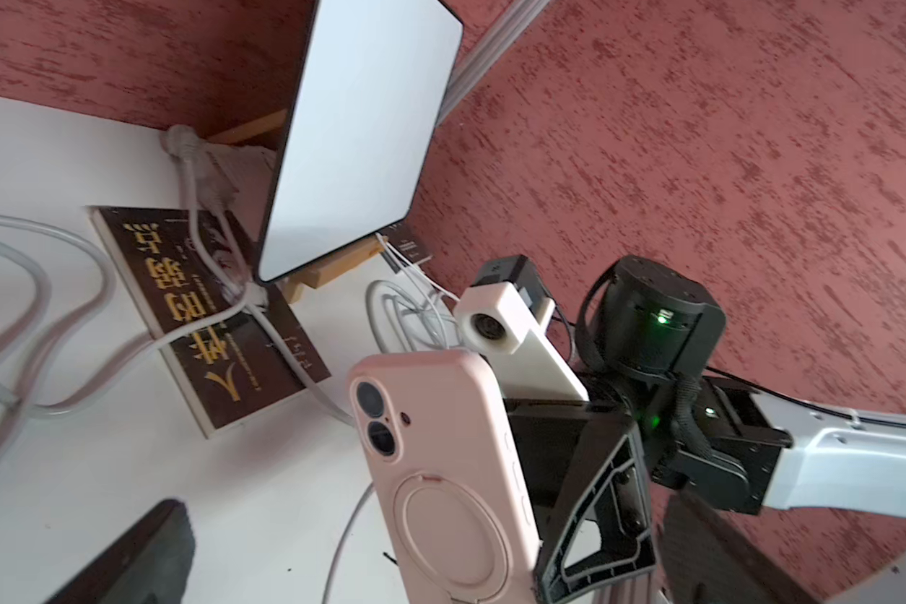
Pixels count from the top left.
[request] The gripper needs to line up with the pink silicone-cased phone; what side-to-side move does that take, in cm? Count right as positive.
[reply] 0.9
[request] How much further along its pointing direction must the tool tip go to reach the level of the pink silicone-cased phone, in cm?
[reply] 7.6
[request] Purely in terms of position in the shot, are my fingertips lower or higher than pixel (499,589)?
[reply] higher
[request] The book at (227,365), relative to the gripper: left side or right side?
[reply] left
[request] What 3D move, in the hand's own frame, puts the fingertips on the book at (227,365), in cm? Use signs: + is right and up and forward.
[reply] [-16.6, -18.0, 25.7]
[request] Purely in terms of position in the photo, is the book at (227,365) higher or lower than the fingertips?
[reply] higher
